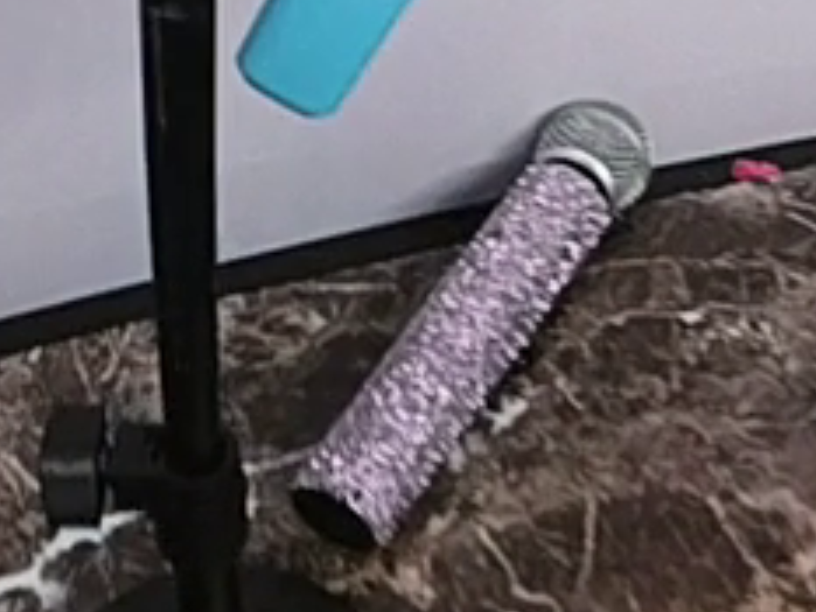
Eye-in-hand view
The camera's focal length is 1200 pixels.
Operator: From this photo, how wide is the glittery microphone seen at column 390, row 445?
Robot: approximately 38 millimeters
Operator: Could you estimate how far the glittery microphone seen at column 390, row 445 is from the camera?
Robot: approximately 391 millimeters
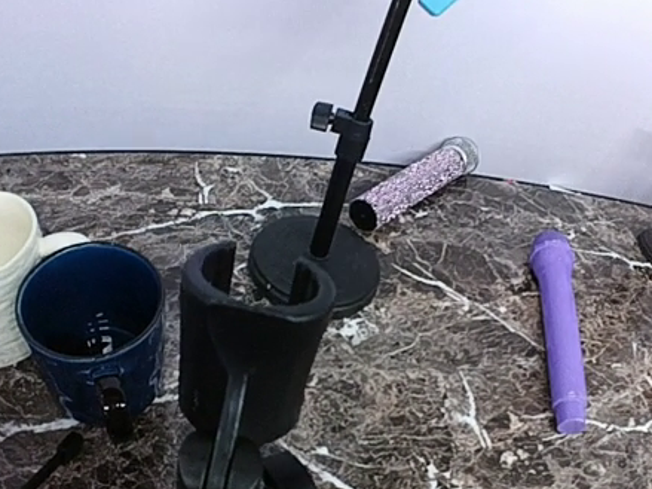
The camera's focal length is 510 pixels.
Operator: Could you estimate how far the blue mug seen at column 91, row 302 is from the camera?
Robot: approximately 304 millimeters
